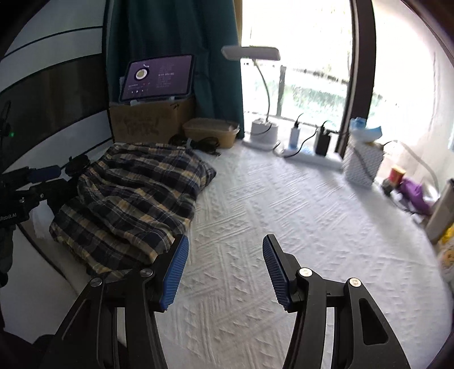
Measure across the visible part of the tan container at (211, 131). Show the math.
True size ≈ 15.9 cm
Edges: (182, 127), (236, 136)
Apparent size = √((236 − 182)² + (136 − 127)²) = 55 px
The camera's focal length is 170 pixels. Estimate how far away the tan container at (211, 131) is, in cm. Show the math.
Distance from the camera = focal length × true size ÷ apparent size = 170 × 15.9 ÷ 55 = 49.1 cm
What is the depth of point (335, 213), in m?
0.30
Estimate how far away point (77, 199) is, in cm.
24.5
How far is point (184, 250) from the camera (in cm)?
10.8
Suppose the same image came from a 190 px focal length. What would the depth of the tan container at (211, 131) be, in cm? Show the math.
Distance from the camera = focal length × true size ÷ apparent size = 190 × 15.9 ÷ 55 = 54.9 cm
